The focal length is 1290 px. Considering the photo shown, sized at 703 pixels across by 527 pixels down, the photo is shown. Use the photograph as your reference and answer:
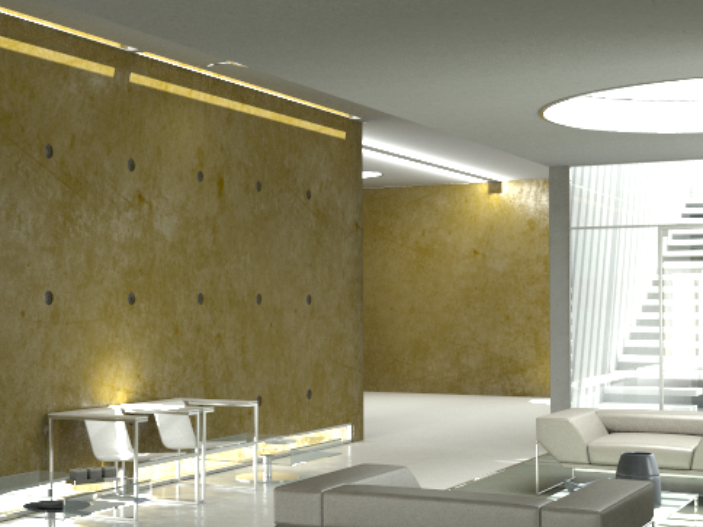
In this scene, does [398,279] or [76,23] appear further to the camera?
[398,279]

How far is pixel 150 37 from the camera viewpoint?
907 cm

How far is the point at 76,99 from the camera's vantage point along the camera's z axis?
29.4ft

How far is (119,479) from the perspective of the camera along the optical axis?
792 centimetres

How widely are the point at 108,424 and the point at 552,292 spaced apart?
16.7 ft

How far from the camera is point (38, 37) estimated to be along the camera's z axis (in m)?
8.57

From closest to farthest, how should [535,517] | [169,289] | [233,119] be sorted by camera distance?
[535,517], [169,289], [233,119]

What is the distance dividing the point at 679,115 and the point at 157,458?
4686 millimetres

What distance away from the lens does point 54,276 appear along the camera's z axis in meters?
8.68

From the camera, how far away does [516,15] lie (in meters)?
5.91

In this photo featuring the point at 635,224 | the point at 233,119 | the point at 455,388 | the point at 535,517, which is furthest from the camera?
the point at 455,388

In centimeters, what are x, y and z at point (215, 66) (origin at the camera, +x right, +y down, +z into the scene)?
(-108, -157, 1021)

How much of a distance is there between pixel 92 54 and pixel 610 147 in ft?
14.5

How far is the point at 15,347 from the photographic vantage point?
828cm

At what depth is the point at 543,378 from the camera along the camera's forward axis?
64.6ft

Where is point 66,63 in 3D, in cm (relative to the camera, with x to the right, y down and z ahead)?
(-198, -139, 885)

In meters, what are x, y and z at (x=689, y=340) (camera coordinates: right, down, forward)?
(3.00, 0.69, 11.79)

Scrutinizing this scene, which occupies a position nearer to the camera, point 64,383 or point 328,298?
point 64,383

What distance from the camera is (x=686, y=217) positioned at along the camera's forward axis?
11.9m

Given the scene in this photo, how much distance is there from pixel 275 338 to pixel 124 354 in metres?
2.40

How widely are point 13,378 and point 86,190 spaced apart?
4.98ft

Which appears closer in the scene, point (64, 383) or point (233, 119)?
point (64, 383)

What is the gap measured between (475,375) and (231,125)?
396 inches
